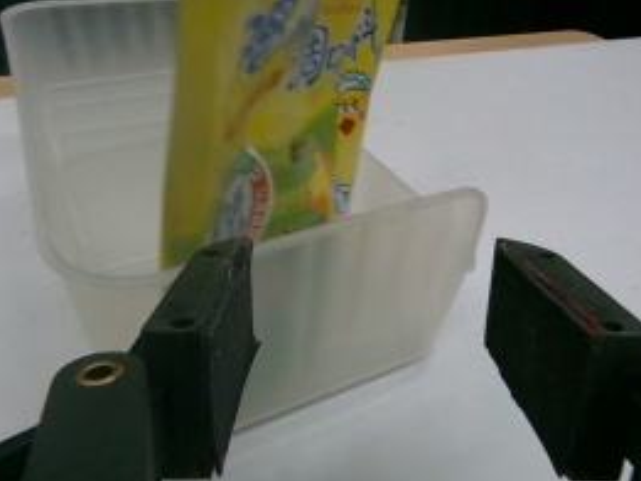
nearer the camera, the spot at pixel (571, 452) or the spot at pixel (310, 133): The spot at pixel (571, 452)
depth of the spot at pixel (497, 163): 37 cm
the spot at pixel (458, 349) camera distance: 23 cm
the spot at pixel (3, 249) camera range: 26 cm
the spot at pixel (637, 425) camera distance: 7 cm
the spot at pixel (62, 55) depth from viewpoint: 29 cm
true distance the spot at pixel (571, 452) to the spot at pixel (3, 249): 27 cm
